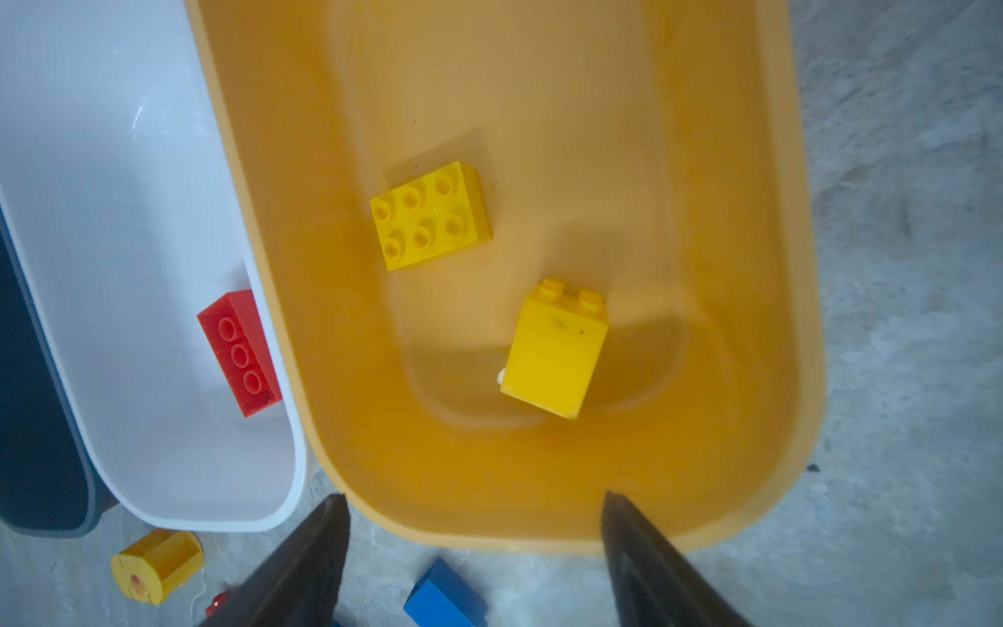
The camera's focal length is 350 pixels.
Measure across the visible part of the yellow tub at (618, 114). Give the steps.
Physical span ≈ 16.3 cm
Edge pixels: (262, 276), (814, 276)
Apparent span = 814 - 262 = 552 px
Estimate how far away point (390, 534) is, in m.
0.225
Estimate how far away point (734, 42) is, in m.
0.085
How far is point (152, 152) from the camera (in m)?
0.226
